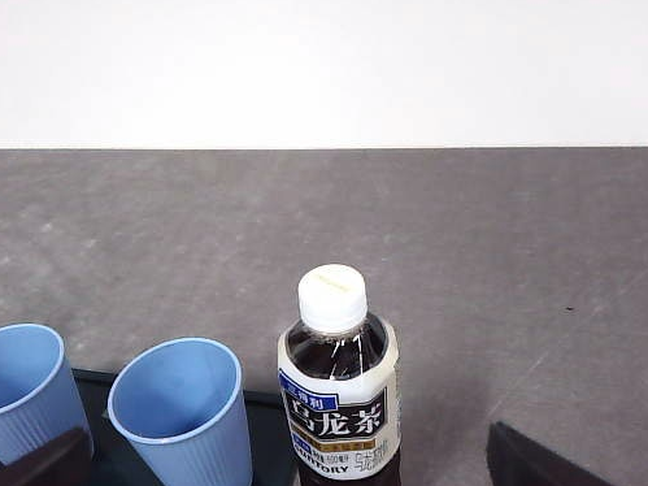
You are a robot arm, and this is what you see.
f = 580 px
Need depth of the cap from the camera. (Unit: cm) Format: JSON
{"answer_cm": 26.3}
How far am I from the bottle at pixel column 339, row 351, measured at the fingertips? (Unit: cm) Format: JSON
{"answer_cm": 14.9}
To center the gripper on the cap, go left or right? Format: JSON
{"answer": "right"}
